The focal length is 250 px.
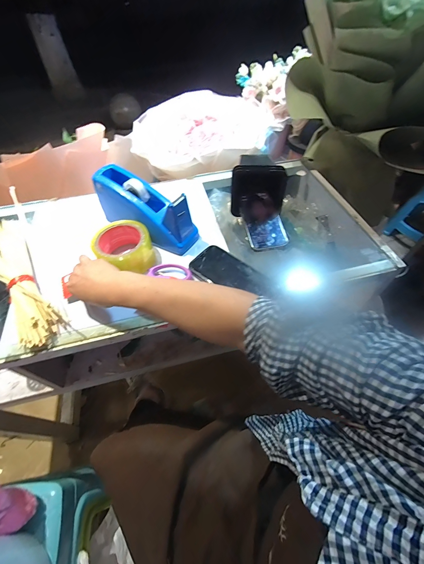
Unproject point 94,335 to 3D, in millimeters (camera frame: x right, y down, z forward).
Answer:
(-184, 84, 385)

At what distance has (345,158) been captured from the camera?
2.245ft

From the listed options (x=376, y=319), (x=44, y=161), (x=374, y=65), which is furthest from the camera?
(x=44, y=161)

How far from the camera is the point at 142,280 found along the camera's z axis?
0.331 meters

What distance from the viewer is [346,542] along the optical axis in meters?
0.155

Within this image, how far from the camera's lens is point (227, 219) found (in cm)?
58.0

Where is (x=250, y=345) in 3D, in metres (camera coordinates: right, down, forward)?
(0.043, 0.071, 0.274)

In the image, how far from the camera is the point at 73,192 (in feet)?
2.670

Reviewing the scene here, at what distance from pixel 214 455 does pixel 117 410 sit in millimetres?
736

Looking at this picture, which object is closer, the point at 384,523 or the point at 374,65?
the point at 384,523

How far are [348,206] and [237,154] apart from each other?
398 millimetres

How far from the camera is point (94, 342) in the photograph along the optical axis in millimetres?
384

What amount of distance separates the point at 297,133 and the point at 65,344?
1.359 m

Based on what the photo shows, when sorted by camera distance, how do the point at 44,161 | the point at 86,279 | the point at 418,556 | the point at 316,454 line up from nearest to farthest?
the point at 418,556 → the point at 316,454 → the point at 86,279 → the point at 44,161

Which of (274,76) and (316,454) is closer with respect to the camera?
(316,454)

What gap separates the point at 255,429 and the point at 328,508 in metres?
0.317

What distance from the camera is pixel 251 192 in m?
0.534

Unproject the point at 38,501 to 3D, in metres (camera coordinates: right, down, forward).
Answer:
(-0.362, 0.460, 0.512)

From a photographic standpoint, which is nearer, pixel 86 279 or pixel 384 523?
pixel 384 523

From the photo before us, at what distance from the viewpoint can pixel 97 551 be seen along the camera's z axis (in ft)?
2.019

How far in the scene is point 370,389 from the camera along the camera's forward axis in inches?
7.34

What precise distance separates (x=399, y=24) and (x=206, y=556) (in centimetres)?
92.6

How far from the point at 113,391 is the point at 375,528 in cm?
110.6
